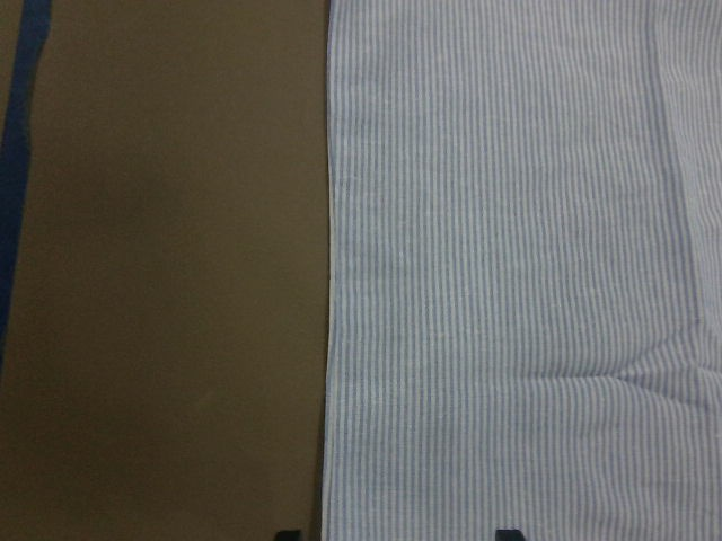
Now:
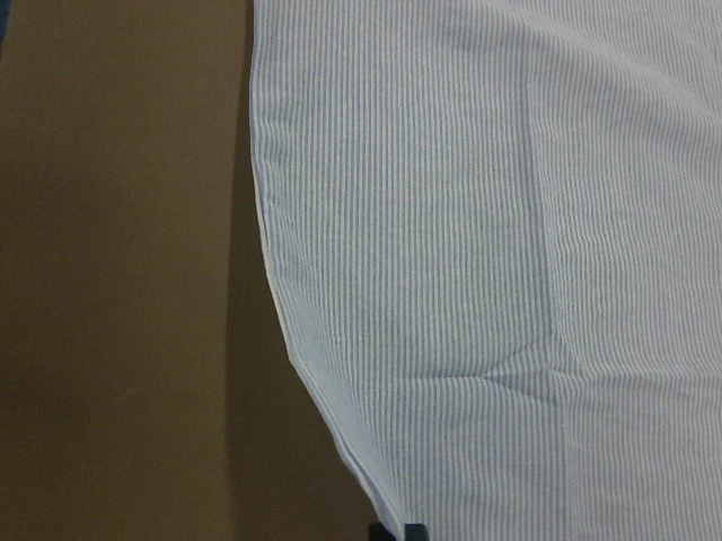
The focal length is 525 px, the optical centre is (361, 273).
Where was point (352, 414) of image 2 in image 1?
[464, 422]
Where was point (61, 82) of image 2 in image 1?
[119, 43]
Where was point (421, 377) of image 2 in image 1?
[542, 376]
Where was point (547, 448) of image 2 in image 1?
[698, 462]
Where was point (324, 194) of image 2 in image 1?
[419, 162]
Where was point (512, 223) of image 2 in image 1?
[644, 191]
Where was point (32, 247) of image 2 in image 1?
[93, 231]
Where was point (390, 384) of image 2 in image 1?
[507, 386]
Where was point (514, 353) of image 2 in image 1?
[654, 347]
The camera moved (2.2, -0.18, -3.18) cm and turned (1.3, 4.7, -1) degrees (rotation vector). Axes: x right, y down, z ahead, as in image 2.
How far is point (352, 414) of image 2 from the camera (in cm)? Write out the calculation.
In image 1: (464, 422)
Lens distortion: small
Corrected for the turn = (464, 422) rotated by (-1.3, -4.7, 1) degrees = (418, 434)
Shift in x = 418 - 352 = 66 px
Pixels from centre = 418 - 361 = 57 px
Depth = (focal length * move right - pixels from centre * move ahead) / shift = (525 * 2.2 - 57 * (-3.18)) / 66 = (1155 - (-181.26)) / 66 = 1336.26 / 66 = 20.2 cm
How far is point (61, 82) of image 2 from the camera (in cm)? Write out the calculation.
In image 1: (119, 43)
Lens distortion: small
Corrected for the turn = (119, 43) rotated by (-1.3, -4.7, 1) degrees = (72, 43)
Shift in y = 43 - 82 = -39 px
Pixels from centre = 43 - 273 = -230 px
Depth = (focal length * move down - pixels from centre * move ahead) / shift = (525 * (-0.18) - (-230) * (-3.18)) / (-39) = (-94.5 - 731.4) / (-39) = -825.9 / (-39) = 21.2 cm
